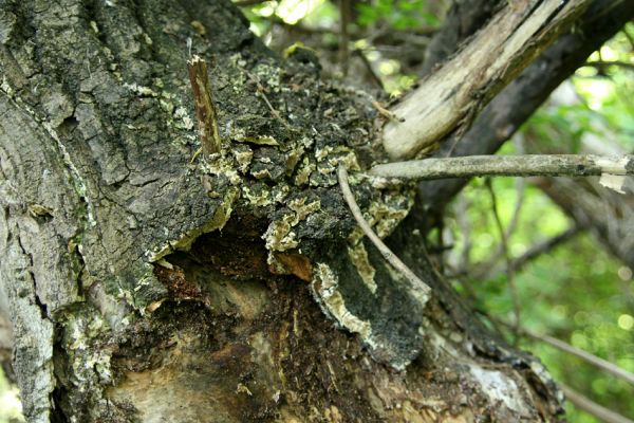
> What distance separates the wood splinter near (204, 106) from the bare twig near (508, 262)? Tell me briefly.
Best guess: 0.516 meters.
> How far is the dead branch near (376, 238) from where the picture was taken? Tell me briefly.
Somewhere near 0.620 meters.
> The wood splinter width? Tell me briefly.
About 0.012 meters across.
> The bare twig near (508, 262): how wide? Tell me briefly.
Probably around 0.005 meters.
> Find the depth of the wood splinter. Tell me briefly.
Roughly 0.575 meters from the viewpoint.
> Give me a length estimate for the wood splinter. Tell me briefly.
Around 0.069 meters long.
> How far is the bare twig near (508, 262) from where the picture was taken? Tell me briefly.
It's roughly 0.973 meters from the lens.
